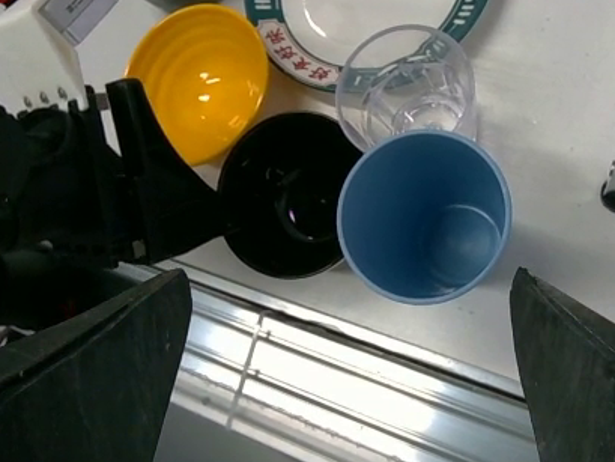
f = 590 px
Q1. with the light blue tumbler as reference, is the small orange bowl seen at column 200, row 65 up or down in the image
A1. Up

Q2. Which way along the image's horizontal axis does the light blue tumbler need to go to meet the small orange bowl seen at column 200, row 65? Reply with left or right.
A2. Left

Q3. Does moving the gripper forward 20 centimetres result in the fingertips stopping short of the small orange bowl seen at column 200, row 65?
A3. Yes

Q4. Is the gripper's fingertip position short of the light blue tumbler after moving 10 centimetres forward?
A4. Yes

